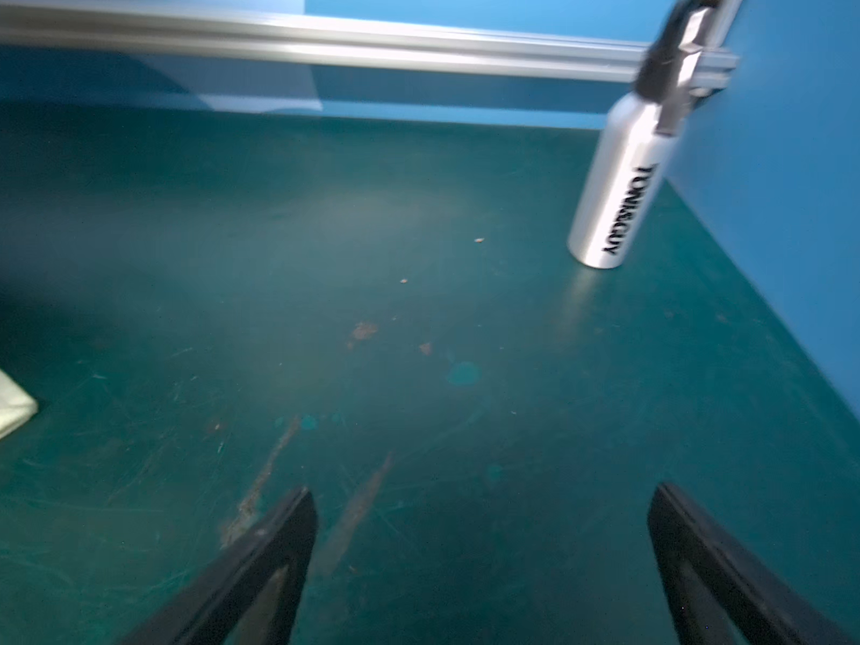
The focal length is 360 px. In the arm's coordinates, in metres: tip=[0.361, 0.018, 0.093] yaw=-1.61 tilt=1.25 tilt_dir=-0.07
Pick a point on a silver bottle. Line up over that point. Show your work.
Silver bottle: at (616, 190)
Spot straight below the gripper: (454, 586)
Error right in the picture ≈ 0.103 m
Error up in the picture ≈ 0.209 m
Picture right, in the arm's axes = (cos(yaw), sin(yaw)) = (cos(-1.61), sin(-1.61)) = (-0.039, -0.999)
Picture up, in the arm's axes = (-sin(yaw), cos(yaw)) = (0.999, -0.039)
Move = error right × picture right + error up × picture up = 0.103 × (-0.039, -0.999) + 0.209 × (0.999, -0.039) = (0.205, -0.111) m
New position = tip + move = (0.361, 0.018) + (0.205, -0.111) = (0.566, -0.093) m
Length of the move = √(0.205² + (-0.111)²) = 0.233 m
Lined up to begin with (within 0.02 m)? 0.233 ≥ 0.02, so no
